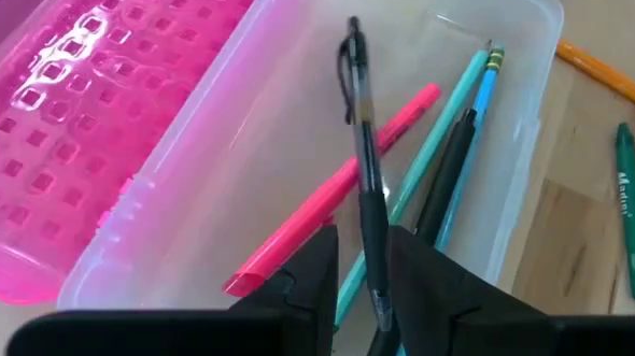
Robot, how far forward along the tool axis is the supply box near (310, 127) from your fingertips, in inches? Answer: 3.1
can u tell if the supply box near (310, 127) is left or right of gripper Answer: left
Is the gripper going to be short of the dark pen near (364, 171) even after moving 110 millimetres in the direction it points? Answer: no
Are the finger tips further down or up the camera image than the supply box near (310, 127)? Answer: down
